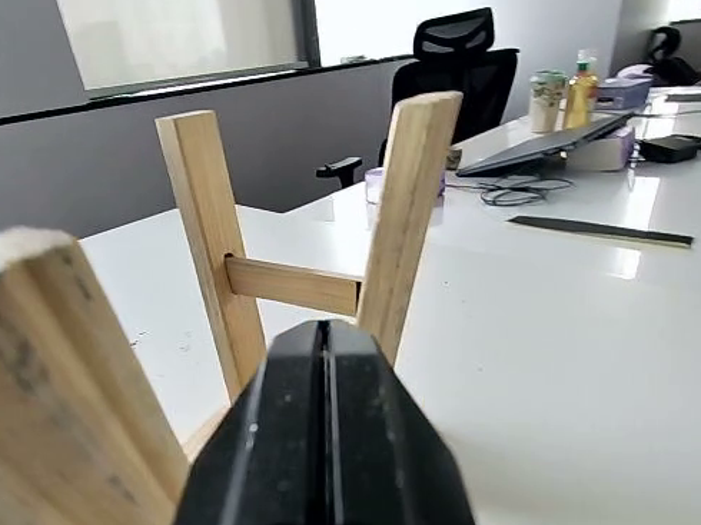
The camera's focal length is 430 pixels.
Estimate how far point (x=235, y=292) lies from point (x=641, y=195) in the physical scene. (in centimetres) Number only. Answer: 73.0
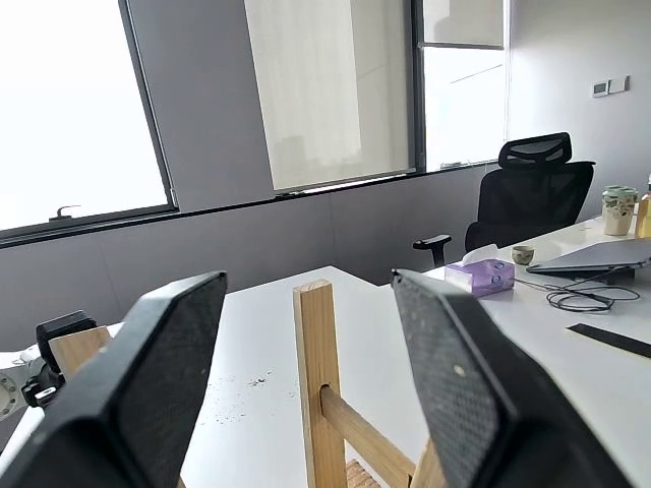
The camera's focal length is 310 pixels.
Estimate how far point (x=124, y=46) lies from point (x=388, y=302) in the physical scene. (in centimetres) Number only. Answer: 152.2
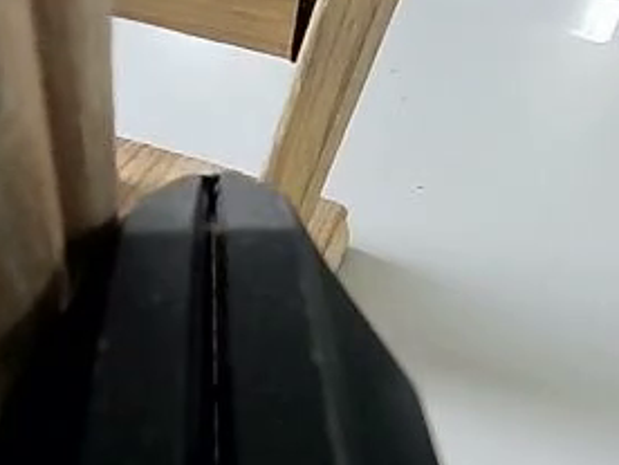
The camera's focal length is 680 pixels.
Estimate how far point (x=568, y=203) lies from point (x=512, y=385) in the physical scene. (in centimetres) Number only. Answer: 12.1
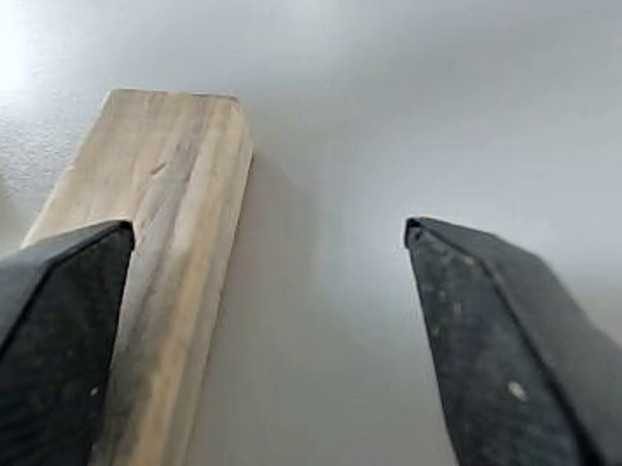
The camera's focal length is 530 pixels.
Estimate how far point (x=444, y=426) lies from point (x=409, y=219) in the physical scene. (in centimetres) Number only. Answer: 3.6
